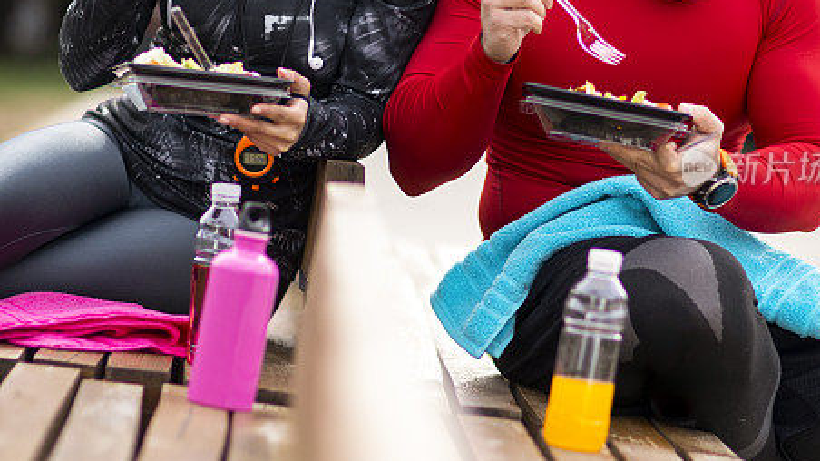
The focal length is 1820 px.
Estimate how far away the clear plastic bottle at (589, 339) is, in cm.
318.6
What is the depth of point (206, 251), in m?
3.764
